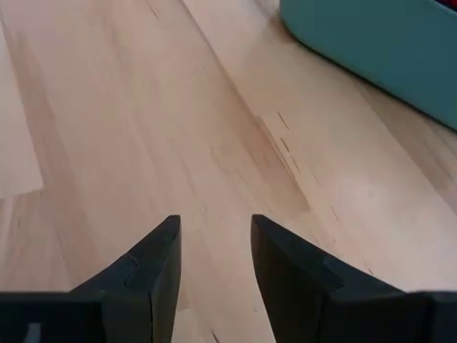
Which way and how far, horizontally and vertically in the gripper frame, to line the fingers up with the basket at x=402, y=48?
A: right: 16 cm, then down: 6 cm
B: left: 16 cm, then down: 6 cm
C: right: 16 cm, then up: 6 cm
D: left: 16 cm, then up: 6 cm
C: right: 16 cm, then up: 6 cm
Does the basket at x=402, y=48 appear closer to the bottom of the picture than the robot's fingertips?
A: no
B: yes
A: no
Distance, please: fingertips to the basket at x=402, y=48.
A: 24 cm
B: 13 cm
A: 24 cm
